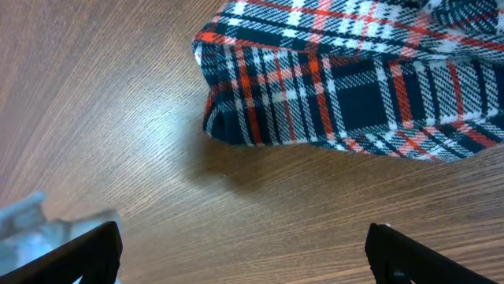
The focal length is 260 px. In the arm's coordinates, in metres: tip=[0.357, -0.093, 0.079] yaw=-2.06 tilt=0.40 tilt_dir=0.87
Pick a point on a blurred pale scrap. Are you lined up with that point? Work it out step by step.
Blurred pale scrap: at (35, 225)
Going straight down, the gripper lands at: (300, 151)
Gap right in the image ≈ -0.390 m
Gap up in the image ≈ -0.186 m
Image right, in the arm's axes = (cos(yaw), sin(yaw)) = (cos(-2.06), sin(-2.06)) = (-0.470, -0.883)
Image up, in the arm's axes = (-sin(yaw), cos(yaw)) = (0.883, -0.470)
Move = gap right × image right + gap up × image up = -0.390 × (-0.470, -0.883) + (-0.186) × (0.883, -0.470) = (0.019, 0.432) m
Goal = tip + move = (0.357, -0.093) + (0.019, 0.432) = (0.376, 0.339) m
Distance to move = √(0.019² + 0.432²) = 0.432 m
Lined up (within 0.02 m)? 0.432 ≥ 0.02, so no
